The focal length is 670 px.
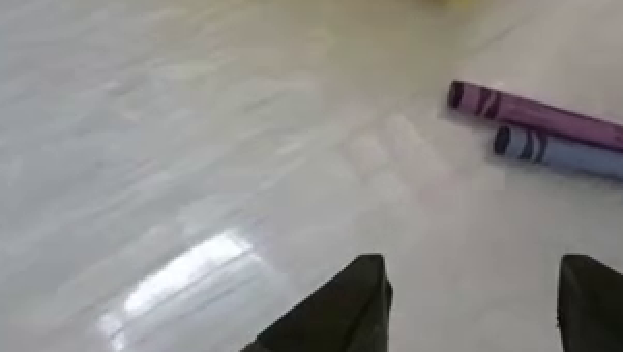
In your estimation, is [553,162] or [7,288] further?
[553,162]

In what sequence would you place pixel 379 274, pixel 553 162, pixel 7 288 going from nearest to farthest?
pixel 379 274
pixel 7 288
pixel 553 162

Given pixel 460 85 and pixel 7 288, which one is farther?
pixel 460 85

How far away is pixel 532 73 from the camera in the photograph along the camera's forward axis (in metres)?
0.20

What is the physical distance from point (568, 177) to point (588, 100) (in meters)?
0.03

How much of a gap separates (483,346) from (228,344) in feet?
0.21

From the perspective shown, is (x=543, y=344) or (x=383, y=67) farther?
(x=383, y=67)

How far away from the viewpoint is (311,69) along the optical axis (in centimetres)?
19.2

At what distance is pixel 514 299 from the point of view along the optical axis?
6.99 inches

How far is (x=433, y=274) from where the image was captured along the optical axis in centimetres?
17.7

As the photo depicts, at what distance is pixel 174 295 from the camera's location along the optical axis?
168 mm

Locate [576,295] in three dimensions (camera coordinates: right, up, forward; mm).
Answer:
(38, -17, 91)

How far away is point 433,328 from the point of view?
173 mm

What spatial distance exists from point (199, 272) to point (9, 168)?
0.05 meters

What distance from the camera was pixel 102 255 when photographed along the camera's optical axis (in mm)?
169

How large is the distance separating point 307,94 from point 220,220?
1.69 inches

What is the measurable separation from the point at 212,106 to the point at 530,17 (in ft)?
0.34

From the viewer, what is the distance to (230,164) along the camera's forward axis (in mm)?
181

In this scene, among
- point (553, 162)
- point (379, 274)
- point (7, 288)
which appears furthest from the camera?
point (553, 162)

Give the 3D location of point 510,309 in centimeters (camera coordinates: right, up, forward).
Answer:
(5.4, -3.6, 17.6)

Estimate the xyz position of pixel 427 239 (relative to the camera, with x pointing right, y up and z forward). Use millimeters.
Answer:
(32, -17, 180)

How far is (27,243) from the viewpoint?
0.551 feet

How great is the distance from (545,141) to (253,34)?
0.09m
